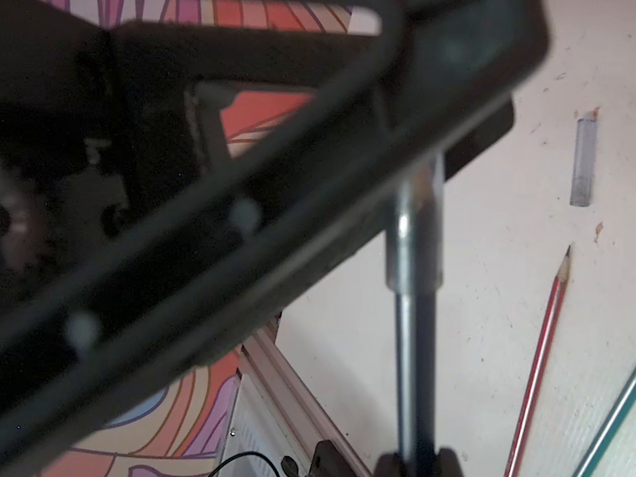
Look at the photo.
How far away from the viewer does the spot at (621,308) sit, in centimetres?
22.1
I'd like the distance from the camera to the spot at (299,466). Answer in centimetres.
48.1
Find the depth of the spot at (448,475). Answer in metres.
0.086
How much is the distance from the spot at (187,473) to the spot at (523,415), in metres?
0.510
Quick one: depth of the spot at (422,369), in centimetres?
8.3
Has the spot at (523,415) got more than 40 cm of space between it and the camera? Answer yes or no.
no
